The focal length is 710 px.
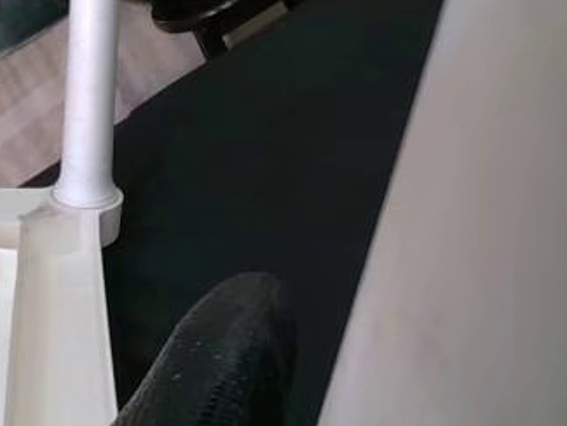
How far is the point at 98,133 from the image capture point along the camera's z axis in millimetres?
461

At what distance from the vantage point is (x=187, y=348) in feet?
0.260

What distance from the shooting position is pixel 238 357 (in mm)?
75

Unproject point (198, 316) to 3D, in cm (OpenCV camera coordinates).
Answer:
(-1.1, 1.3, 9.1)

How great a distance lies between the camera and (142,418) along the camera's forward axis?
71mm

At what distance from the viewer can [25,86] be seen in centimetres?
118.9

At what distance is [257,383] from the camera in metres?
0.074

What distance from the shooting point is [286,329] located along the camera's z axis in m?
0.093

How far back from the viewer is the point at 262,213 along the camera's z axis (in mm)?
482

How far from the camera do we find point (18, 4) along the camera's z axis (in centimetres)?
112.9
